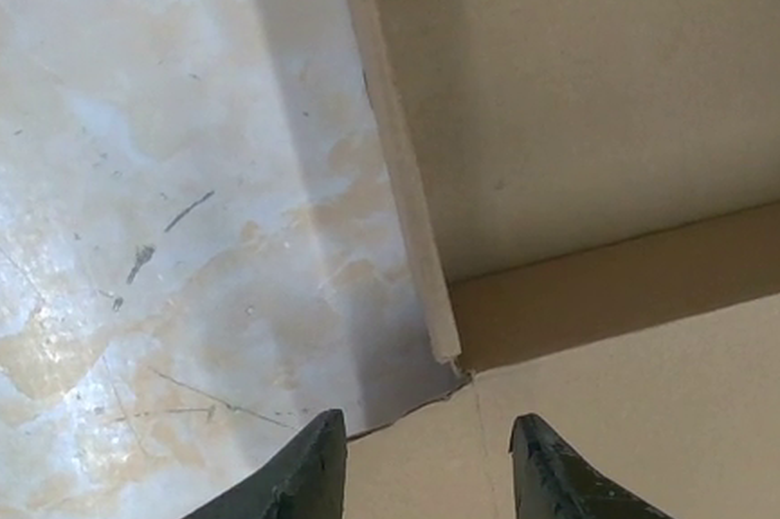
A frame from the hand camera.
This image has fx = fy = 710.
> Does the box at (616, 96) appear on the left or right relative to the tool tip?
right
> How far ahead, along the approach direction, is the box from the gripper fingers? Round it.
about 12cm
